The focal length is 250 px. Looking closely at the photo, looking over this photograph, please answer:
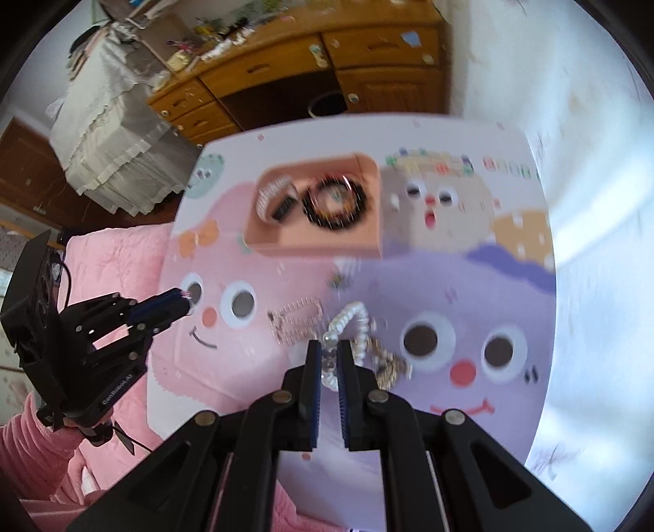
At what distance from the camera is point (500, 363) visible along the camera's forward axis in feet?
0.768

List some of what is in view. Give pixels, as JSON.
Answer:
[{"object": "pearl necklace", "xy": [296, 319]}, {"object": "pearl bracelet", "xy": [348, 323]}]

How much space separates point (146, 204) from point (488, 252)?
196.7cm

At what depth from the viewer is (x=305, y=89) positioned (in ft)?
3.416

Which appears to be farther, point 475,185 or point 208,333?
point 208,333

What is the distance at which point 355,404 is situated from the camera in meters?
0.075

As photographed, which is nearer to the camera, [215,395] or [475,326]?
[475,326]

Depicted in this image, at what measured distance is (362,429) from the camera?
66mm

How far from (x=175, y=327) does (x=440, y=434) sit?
0.449 m

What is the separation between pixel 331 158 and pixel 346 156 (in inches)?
0.78

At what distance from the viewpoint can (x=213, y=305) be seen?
14.47 inches

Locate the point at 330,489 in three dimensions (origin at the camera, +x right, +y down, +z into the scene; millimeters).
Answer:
(3, 283, 256)

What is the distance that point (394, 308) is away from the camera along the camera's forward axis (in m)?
0.288

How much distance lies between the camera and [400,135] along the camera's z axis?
13.24 inches

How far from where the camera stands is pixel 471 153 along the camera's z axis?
29.6 cm

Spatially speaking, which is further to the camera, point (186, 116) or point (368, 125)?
point (186, 116)

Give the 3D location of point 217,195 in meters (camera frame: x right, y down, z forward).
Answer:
(-0.209, -0.164, 0.421)

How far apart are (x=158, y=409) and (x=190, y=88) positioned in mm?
1074
